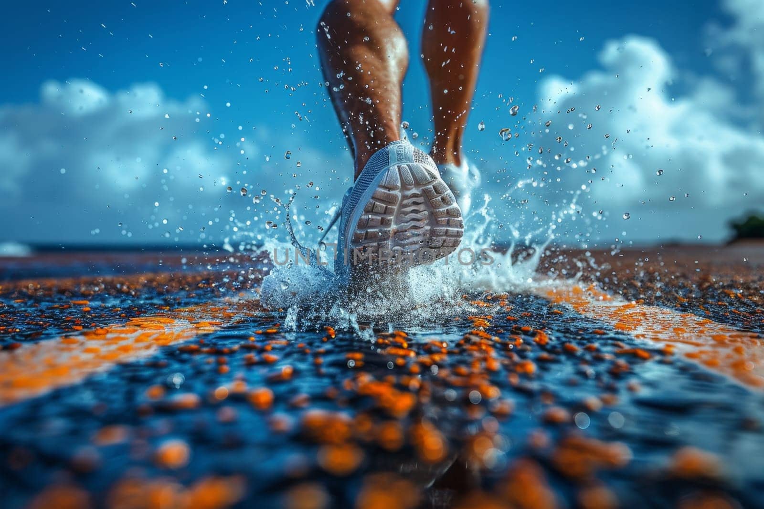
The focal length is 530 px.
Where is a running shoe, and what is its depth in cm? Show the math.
Location: (395, 214)
Endpoints: (340, 282), (436, 165)
Span in the image = sqrt((436 - 340)**2 + (282 - 165)**2) = 151 px
Real span ~ 14.0 cm
Depth = focal length * real span / span in the image = 530 * 14.0 / 151 = 49.1 cm
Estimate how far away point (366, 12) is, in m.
0.558
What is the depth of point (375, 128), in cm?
52.4
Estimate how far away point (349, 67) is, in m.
0.538
